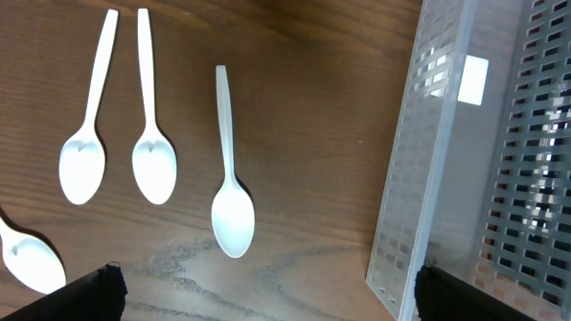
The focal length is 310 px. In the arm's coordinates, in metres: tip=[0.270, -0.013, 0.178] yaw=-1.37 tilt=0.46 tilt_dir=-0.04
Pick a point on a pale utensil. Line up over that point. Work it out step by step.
Pale utensil: pixel (233, 220)
Where the gripper would land: (241, 207)
Gap right in the image ≈ -0.008 m
Gap up in the image ≈ -0.013 m
Image right, in the arm's axes = (cos(yaw), sin(yaw)) = (cos(-1.37), sin(-1.37)) = (0.199, -0.980)
Image up, in the arm's axes = (-sin(yaw), cos(yaw)) = (0.980, 0.199)
Move = gap right · image right + gap up · image up = -0.008 · (0.199, -0.980) + (-0.013) · (0.980, 0.199) = (-0.014, 0.005) m
New position = tip + move = (0.270, -0.013) + (-0.014, 0.005) = (0.256, -0.008) m
Distance to move = √((-0.014)² + 0.005²) = 0.015 m
Lined up already (within 0.02 m)? 0.015 < 0.02, so yes
